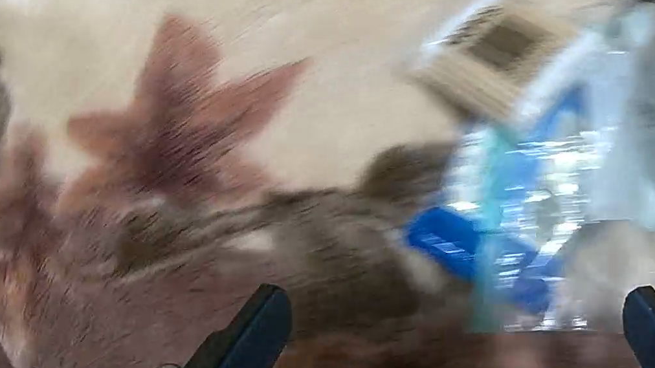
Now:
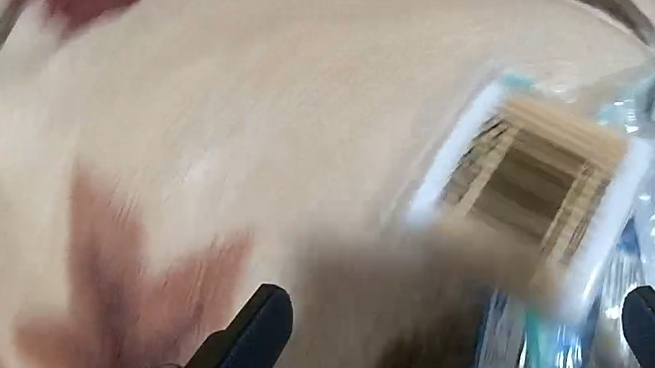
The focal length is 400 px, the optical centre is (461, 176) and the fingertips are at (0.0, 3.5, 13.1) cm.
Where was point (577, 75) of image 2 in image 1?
[561, 4]
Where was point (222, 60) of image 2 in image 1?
out of view
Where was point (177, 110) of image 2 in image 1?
out of view
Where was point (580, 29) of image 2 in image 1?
out of view
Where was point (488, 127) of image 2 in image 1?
[485, 11]
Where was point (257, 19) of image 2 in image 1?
out of view
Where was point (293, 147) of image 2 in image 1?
[345, 15]
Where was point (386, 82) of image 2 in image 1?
out of view
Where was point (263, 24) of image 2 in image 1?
out of view
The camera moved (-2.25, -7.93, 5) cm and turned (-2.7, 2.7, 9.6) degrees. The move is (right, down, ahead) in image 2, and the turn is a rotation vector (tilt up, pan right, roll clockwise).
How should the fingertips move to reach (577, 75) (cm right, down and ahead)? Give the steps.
In image 1: (561, 4)
Lens distortion: too large to triangulate
Depth ≈ 18.0 cm
Right of the camera ≈ 5.5 cm
Down from the camera ≈ -4.8 cm
Offset = (right, down, depth) − fingertips = (5.5, -4.8, 18.0) − (0.0, 3.5, 13.1) = (5.5, -8.3, 4.9) cm
Would the fingertips close on that exact spot? no
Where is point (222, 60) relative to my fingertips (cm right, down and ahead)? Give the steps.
In image 1: out of view, so can't triangulate
Depth ≈ 16.3 cm
Right of the camera ≈ -11.6 cm
Down from the camera ≈ -5.7 cm
Offset = (right, down, depth) − fingertips = (-11.6, -5.7, 16.3) − (0.0, 3.5, 13.1) = (-11.6, -9.2, 3.2) cm
Would the fingertips close on that exact spot? no
